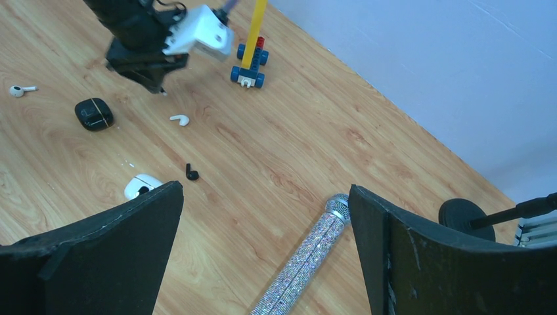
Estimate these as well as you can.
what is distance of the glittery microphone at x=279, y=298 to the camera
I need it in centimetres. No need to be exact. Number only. 36
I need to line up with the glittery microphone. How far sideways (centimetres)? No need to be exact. 1 right
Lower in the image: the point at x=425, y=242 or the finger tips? the point at x=425, y=242
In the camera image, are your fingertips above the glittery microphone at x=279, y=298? yes
